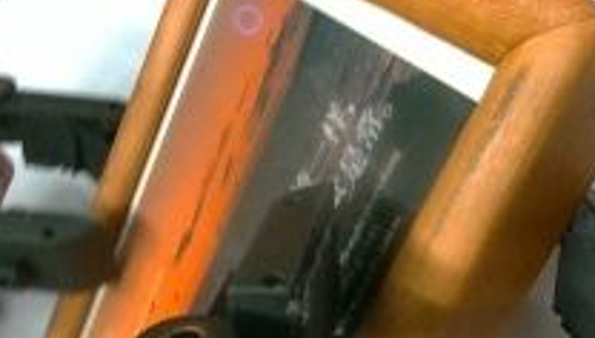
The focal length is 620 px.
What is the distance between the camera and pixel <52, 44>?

366 millimeters or so.

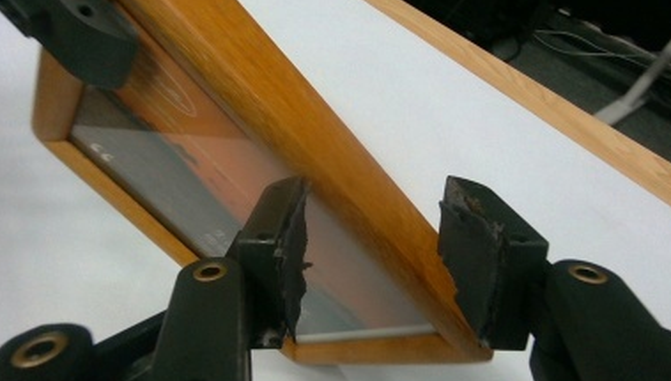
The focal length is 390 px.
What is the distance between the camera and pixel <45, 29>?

92 millimeters or so.

